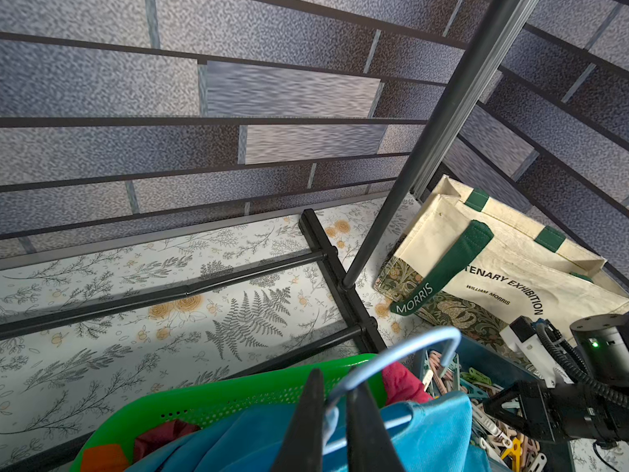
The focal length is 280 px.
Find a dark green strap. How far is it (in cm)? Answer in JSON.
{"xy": [478, 234], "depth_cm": 44.2}
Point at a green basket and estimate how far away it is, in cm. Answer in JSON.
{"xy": [200, 405], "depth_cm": 31.0}
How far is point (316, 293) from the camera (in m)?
0.544
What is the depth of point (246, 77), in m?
0.452
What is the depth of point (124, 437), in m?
0.279
